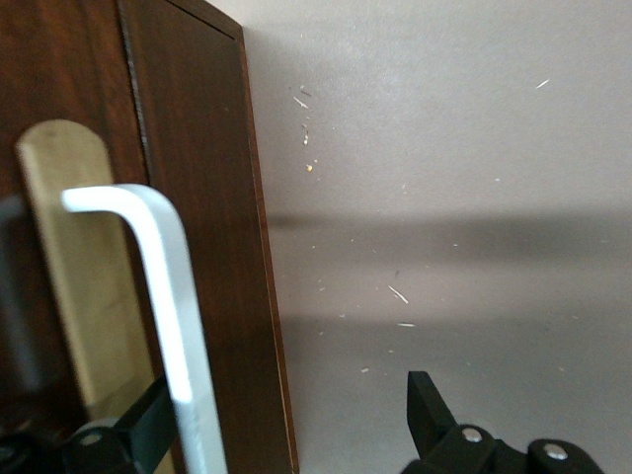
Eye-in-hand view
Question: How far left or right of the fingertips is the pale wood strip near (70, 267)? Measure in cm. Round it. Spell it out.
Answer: left seven centimetres

